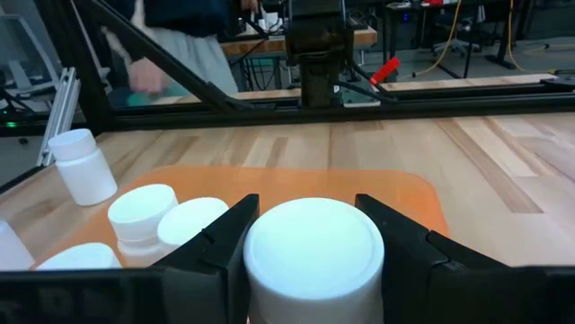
Can you work out the 3D position of the bottle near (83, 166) relative to the camera? Please use x right, y down, z forward and give the numbers in centimetres.
[-19.3, 0.7, 27.7]
